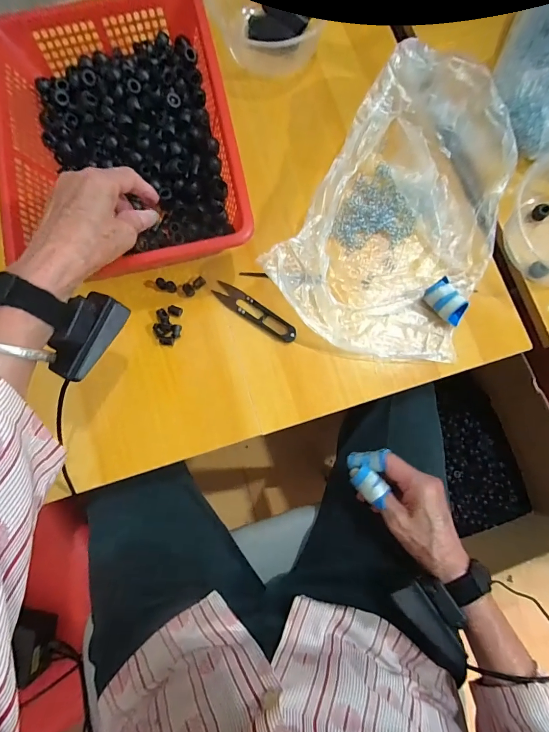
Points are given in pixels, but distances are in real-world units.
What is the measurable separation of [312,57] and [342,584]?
1.987ft

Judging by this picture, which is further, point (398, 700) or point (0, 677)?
point (398, 700)

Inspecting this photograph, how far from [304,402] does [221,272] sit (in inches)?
6.70

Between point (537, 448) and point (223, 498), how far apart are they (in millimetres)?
643

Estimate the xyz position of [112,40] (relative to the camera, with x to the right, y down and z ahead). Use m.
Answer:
(-0.179, -0.359, 0.398)

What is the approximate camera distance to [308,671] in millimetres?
300

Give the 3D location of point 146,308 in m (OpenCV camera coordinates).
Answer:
(-0.138, -0.062, 0.389)

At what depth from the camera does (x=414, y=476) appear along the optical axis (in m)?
0.34

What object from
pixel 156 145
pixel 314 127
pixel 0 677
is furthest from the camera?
pixel 314 127

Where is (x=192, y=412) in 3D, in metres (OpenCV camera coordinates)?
(-0.085, 0.049, 0.376)

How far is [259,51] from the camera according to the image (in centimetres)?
43.8

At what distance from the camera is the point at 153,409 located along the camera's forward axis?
14.88 inches

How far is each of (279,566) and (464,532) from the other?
465mm

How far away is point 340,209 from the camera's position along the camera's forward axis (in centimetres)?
39.8

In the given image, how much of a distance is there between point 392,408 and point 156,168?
382 mm

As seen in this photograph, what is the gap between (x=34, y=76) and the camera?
395mm

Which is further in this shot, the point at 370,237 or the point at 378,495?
the point at 370,237

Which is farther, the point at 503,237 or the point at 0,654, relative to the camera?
the point at 503,237

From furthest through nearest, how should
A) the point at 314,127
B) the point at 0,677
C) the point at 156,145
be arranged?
the point at 314,127 > the point at 156,145 > the point at 0,677

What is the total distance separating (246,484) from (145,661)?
1.642ft

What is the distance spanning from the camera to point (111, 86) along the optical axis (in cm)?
38.9

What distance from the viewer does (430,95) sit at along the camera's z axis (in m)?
0.40

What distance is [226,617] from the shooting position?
0.36 meters
